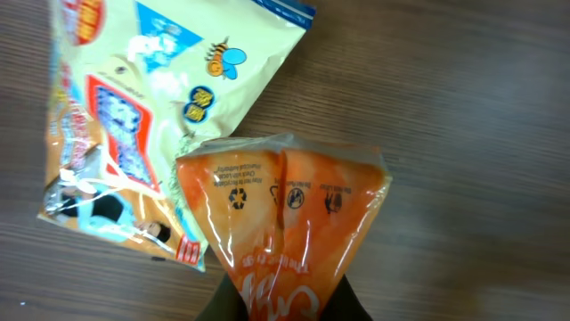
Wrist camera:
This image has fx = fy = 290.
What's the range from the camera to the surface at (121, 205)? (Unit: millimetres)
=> Approximately 212 millimetres
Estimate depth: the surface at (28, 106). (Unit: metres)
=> Approximately 0.199 metres
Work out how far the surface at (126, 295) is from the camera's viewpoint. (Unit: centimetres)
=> Approximately 29.8 centimetres
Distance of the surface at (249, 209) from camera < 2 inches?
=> No
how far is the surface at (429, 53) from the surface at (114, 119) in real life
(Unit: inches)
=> Approximately 7.6 inches
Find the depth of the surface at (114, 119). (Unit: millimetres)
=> Approximately 156 millimetres
